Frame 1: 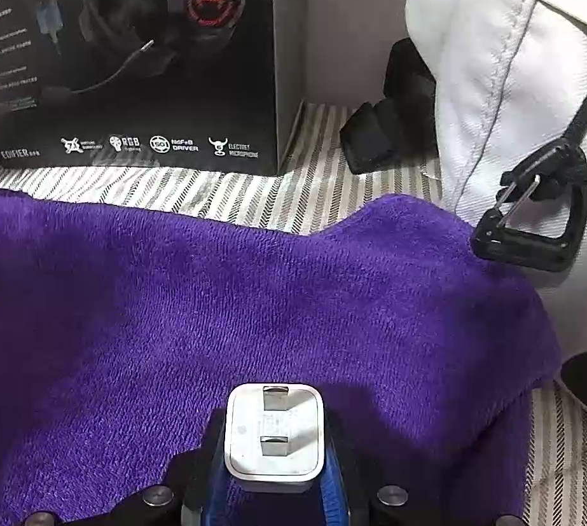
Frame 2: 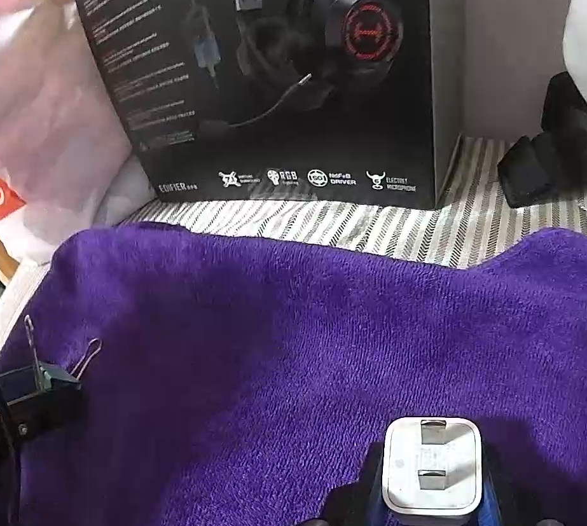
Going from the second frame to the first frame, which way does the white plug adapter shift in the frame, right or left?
Left.
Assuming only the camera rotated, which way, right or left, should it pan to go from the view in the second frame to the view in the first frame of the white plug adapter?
Right.
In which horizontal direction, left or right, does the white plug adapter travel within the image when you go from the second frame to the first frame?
Left.
